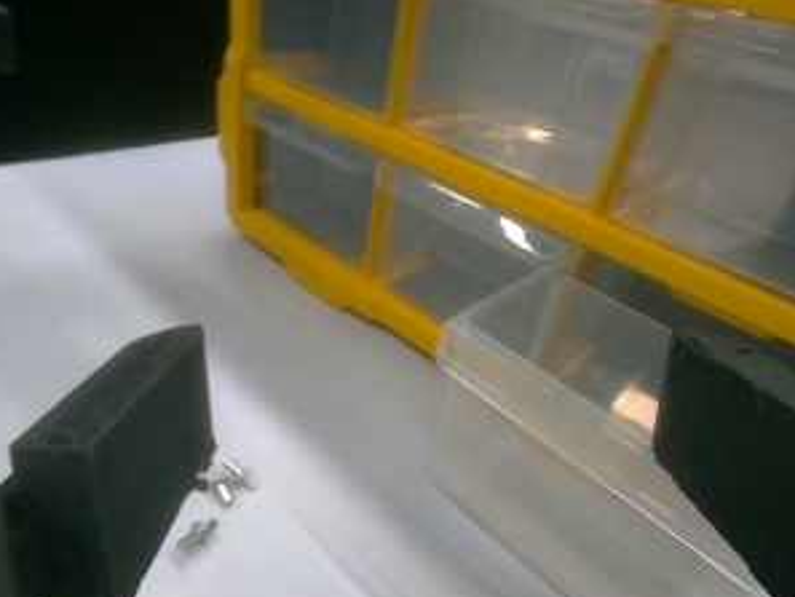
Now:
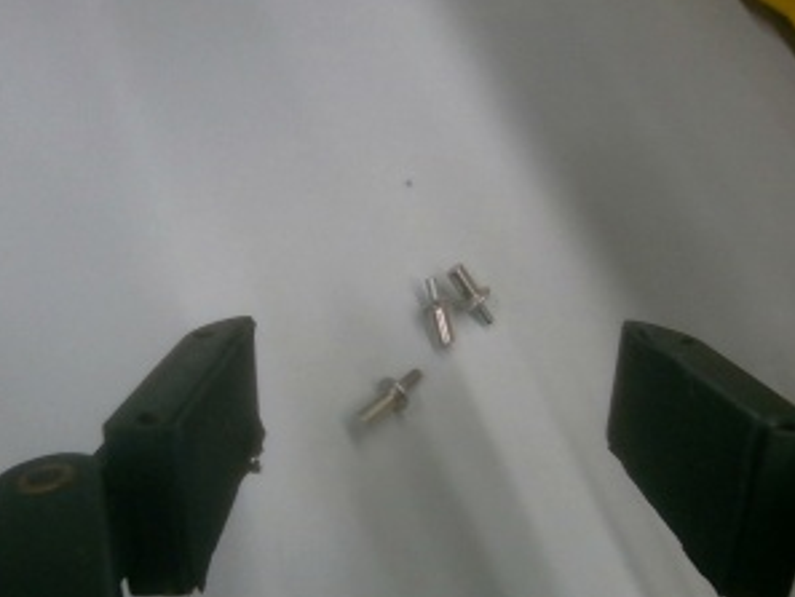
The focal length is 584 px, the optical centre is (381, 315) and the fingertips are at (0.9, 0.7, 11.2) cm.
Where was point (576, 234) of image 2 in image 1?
[296, 434]
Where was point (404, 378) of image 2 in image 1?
[207, 523]
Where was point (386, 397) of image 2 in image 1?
[196, 532]
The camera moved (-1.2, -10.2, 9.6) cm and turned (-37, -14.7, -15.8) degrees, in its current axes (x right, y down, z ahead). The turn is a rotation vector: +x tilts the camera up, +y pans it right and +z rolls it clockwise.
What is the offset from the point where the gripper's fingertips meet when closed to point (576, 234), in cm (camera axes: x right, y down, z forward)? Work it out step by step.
Match in image 1: (296, 434)
Lens distortion: small
Without the rotation = (296, 434) rotated by (37, 14.7, 15.8) degrees = (475, 31)
Parallax in y = 31 - 234 = -203 px
Pixels from centre = 31 - 315 = -284 px
Depth = (focal length * move down - pixels from centre * move ahead) / parallax = (584 * (-10.2) - (-284) * 9.6) / (-203) = (-5956.8 - (-2726.4)) / (-203) = -3230.4 / (-203) = 15.9 cm
Right of the camera = (x - centre x) * depth / focal length = (576 - 381) * 15.9 / 584 = 5.3 cm
Down from the camera = (y - centre y) * depth / focal length = (234 - 315) * 15.9 / 584 = -2.2 cm
From the fingertips = (right, down, depth) - fingertips = (5.3, -2.2, 15.9) - (0.9, 0.7, 11.2) = (4.4, -2.9, 4.7) cm
Between the fingers? no
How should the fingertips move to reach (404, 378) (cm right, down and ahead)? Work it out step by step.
Match in image 1: (207, 523)
Lens distortion: small
Without the rotation = (207, 523) rotated by (37, 14.7, 15.8) degrees = (369, 101)
Parallax in y = 101 - 378 = -277 px
Pixels from centre = 101 - 315 = -214 px
Depth = (focal length * move down - pixels from centre * move ahead) / parallax = (584 * (-10.2) - (-214) * 9.6) / (-277) = (-5956.8 - (-2054.4)) / (-277) = -3902.4 / (-277) = 14.1 cm
Right of the camera = (x - centre x) * depth / focal length = (404 - 381) * 14.1 / 584 = 0.6 cm
Down from the camera = (y - centre y) * depth / focal length = (378 - 315) * 14.1 / 584 = 1.5 cm
From the fingertips = (right, down, depth) - fingertips = (0.6, 1.5, 14.1) - (0.9, 0.7, 11.2) = (-0.3, 0.8, 2.9) cm
Between the fingers? no
